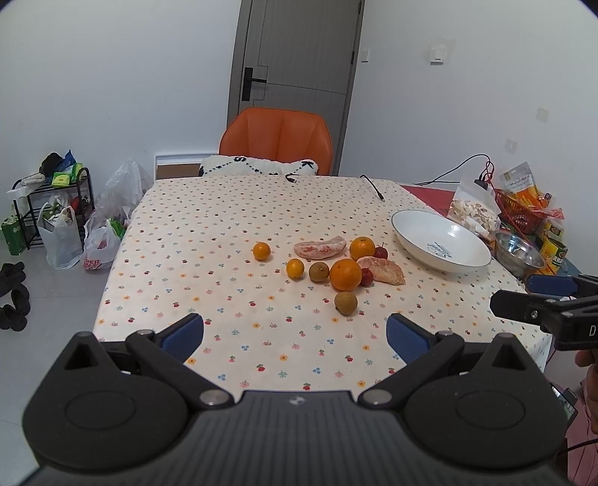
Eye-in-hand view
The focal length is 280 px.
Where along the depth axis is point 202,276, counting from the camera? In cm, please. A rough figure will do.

Depth: 35 cm.

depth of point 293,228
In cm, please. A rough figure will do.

Roughly 49 cm from the viewpoint.

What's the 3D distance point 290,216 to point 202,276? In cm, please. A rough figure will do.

They're about 23 cm apart.

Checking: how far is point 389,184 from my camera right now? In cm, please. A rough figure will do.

Estimated at 83 cm.

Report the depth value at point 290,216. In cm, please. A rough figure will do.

I'd say 53 cm.

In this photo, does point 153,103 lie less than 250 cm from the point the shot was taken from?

Yes

